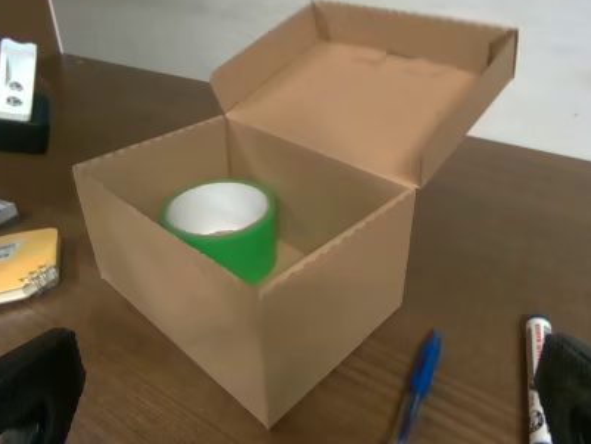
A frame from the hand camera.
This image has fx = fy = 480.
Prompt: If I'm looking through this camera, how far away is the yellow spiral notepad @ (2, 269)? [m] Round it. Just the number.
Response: 0.36

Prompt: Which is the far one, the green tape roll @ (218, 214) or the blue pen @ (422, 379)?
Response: green tape roll

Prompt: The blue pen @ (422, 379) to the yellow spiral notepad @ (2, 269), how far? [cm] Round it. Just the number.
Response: 32

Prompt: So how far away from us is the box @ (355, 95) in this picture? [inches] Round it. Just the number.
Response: 16

